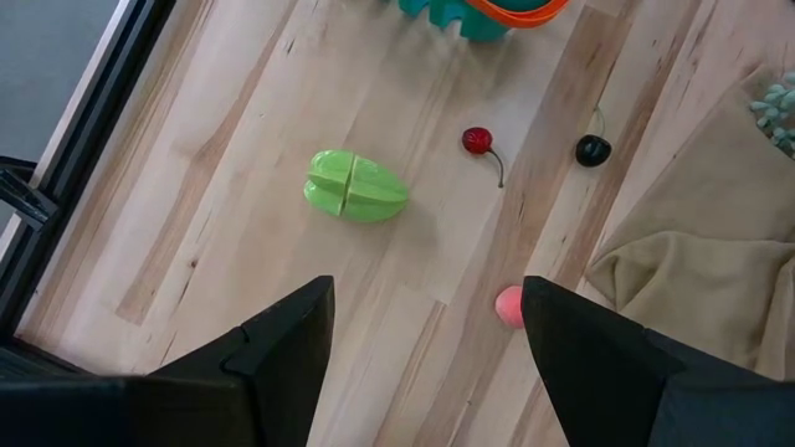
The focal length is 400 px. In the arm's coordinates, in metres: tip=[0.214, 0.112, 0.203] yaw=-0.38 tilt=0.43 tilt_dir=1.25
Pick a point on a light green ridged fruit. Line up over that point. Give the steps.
Light green ridged fruit: at (354, 190)
Going straight down, the gripper lands at: (422, 272)
Offset right in the picture ≈ -0.048 m
Offset up in the picture ≈ 0.061 m
Picture right, in the arm's axes = (cos(yaw), sin(yaw)) = (cos(-0.38), sin(-0.38)) = (0.929, -0.371)
Picture up, in the arm's axes = (-sin(yaw), cos(yaw)) = (0.371, 0.929)
Move = offset right × picture right + offset up × picture up = -0.048 × (0.929, -0.371) + 0.061 × (0.371, 0.929) = (-0.022, 0.074) m
Target = tip + move = (0.214, 0.112) + (-0.022, 0.074) = (0.192, 0.186) m
Length of the move = √((-0.022)² + 0.074²) = 0.077 m
Already lined up (within 0.02 m)? 0.077 ≥ 0.02, so no
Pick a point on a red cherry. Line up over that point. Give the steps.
Red cherry: at (476, 138)
Going straight down, the gripper lands at: (422, 272)
Offset right in the picture ≈ 0.044 m
Offset up in the picture ≈ 0.105 m
Picture right, in the arm's axes = (cos(yaw), sin(yaw)) = (cos(-0.38), sin(-0.38)) = (0.929, -0.371)
Picture up, in the arm's axes = (-sin(yaw), cos(yaw)) = (0.371, 0.929)
Move = offset right × picture right + offset up × picture up = 0.044 × (0.929, -0.371) + 0.105 × (0.371, 0.929) = (0.080, 0.081) m
Target = tip + move = (0.214, 0.112) + (0.080, 0.081) = (0.294, 0.193) m
Length of the move = √(0.080² + 0.081²) = 0.114 m
Already lined up (within 0.02 m)? 0.114 ≥ 0.02, so no
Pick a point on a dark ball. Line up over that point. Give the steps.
Dark ball: at (591, 153)
Going straight down, the gripper lands at: (422, 272)
Offset right in the picture ≈ 0.133 m
Offset up in the picture ≈ 0.092 m
Picture right, in the arm's axes = (cos(yaw), sin(yaw)) = (cos(-0.38), sin(-0.38)) = (0.929, -0.371)
Picture up, in the arm's axes = (-sin(yaw), cos(yaw)) = (0.371, 0.929)
Move = offset right × picture right + offset up × picture up = 0.133 × (0.929, -0.371) + 0.092 × (0.371, 0.929) = (0.158, 0.036) m
Target = tip + move = (0.214, 0.112) + (0.158, 0.036) = (0.372, 0.148) m
Length of the move = √(0.158² + 0.036²) = 0.162 m
Already lined up (within 0.02 m)? 0.162 ≥ 0.02, so no
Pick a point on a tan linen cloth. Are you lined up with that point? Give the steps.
Tan linen cloth: at (693, 266)
Going straight down, the gripper lands at: (422, 272)
Offset right in the picture ≈ 0.210 m
Offset up in the picture ≈ 0.003 m
Picture right, in the arm's axes = (cos(yaw), sin(yaw)) = (cos(-0.38), sin(-0.38)) = (0.929, -0.371)
Picture up, in the arm's axes = (-sin(yaw), cos(yaw)) = (0.371, 0.929)
Move = offset right × picture right + offset up × picture up = 0.210 × (0.929, -0.371) + 0.003 × (0.371, 0.929) = (0.196, -0.075) m
Target = tip + move = (0.214, 0.112) + (0.196, -0.075) = (0.410, 0.037) m
Length of the move = √(0.196² + (-0.075)²) = 0.210 m
Lined up (within 0.02 m)? 0.210 ≥ 0.02, so no
